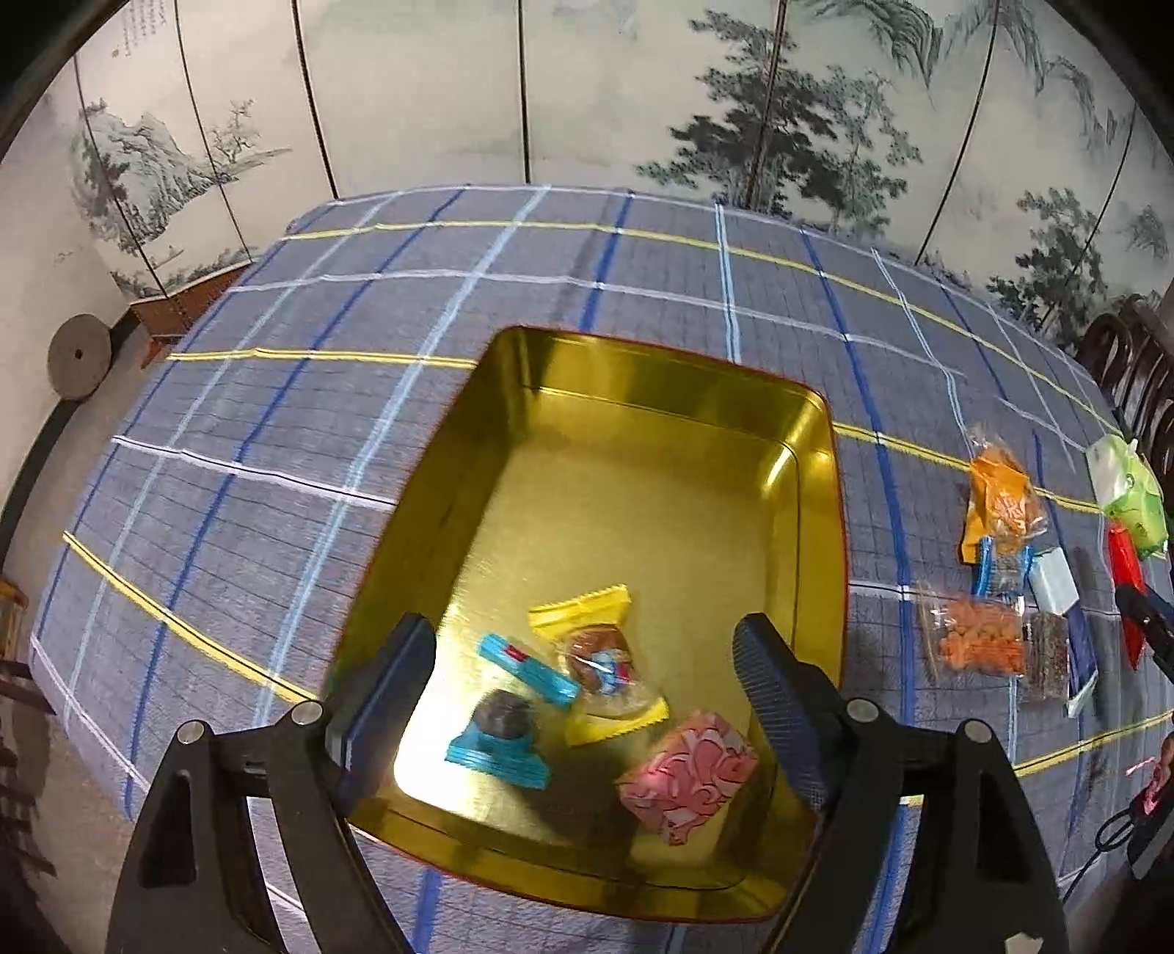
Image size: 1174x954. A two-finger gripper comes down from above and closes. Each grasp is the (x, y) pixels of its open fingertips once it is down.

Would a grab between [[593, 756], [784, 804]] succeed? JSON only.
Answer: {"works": false, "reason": "blocked"}

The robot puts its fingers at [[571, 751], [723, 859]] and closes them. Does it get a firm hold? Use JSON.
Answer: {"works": true}

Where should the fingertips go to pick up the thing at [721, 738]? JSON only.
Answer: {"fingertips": [[635, 727], [729, 816]]}

